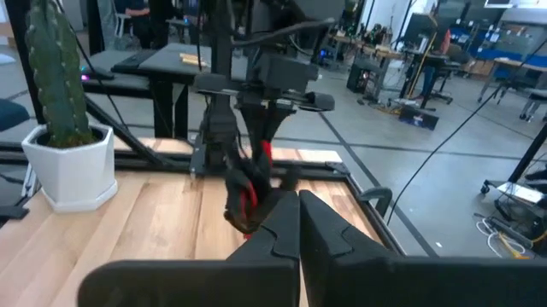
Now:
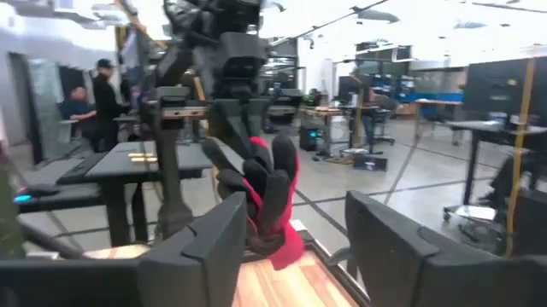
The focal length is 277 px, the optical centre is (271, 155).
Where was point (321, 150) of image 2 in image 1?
[369, 94]
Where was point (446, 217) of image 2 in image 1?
[484, 190]
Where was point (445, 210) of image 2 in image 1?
[486, 183]
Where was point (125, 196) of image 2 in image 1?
[172, 95]
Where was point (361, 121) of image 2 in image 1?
[421, 71]
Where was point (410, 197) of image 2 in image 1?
[451, 162]
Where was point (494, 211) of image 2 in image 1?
[541, 195]
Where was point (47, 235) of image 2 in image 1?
[104, 110]
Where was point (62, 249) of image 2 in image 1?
[117, 126]
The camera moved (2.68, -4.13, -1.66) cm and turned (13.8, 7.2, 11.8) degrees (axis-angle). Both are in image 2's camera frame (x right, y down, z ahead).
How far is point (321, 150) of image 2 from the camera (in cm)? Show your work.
Same point in image 1: (369, 94)
Lens distortion: small
With the camera's turn undone = (369, 94) rotated by (-13.8, -7.2, -11.8) degrees = (322, 148)
Disparity in y = 148 − 150 = -2 px, too small to triangulate
Depth ≈ 547.1 cm
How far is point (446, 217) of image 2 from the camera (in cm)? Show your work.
Same point in image 1: (484, 190)
Lens distortion: small
With the camera's turn undone = (484, 190) rotated by (-13.8, -7.2, -11.8) degrees = (449, 215)
Disparity in x = 449 − 446 = 3 px, too small to triangulate
Depth ≈ 277.8 cm
